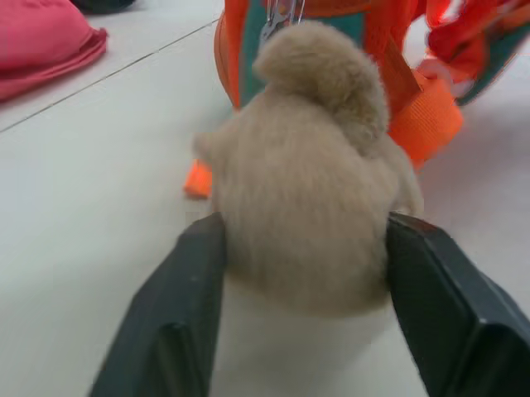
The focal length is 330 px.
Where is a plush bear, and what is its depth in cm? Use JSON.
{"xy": [310, 173], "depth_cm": 8.3}
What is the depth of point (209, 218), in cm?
8.9
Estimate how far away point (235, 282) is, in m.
0.092
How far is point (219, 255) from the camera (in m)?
0.078
